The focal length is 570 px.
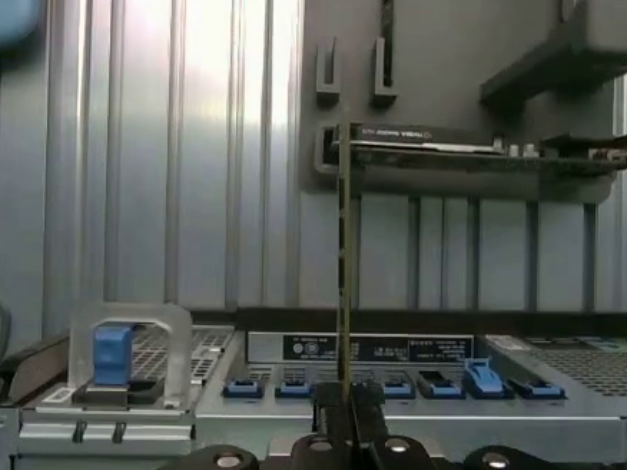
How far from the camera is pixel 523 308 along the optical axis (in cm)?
37.4

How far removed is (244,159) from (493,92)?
0.16 metres

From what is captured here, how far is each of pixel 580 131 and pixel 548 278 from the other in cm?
9.9

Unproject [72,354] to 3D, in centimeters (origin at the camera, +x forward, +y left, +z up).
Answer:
(23.0, 9.8, -4.8)

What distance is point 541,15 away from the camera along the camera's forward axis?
36.3 centimetres

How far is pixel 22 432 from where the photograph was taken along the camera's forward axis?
0.664 feet

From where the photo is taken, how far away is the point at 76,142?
0.36 metres

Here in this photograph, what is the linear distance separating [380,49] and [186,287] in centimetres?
19.4

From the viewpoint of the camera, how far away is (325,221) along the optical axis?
371mm

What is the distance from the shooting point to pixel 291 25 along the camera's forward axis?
1.204 ft

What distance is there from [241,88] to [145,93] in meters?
0.06

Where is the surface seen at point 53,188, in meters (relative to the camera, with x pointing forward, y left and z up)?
(0.366, 0.169, 0.031)

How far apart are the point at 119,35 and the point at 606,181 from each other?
1.101ft

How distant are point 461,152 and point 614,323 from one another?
16.6 cm

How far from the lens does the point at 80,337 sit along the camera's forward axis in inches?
9.13

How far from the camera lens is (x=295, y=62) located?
36.7cm

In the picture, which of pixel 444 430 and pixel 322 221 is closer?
pixel 444 430

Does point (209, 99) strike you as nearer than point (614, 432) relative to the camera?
No

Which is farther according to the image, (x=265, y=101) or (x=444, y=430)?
(x=265, y=101)

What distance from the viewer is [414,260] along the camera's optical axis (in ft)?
1.22

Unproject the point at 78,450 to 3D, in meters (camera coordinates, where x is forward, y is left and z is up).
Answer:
(0.202, 0.084, -0.077)
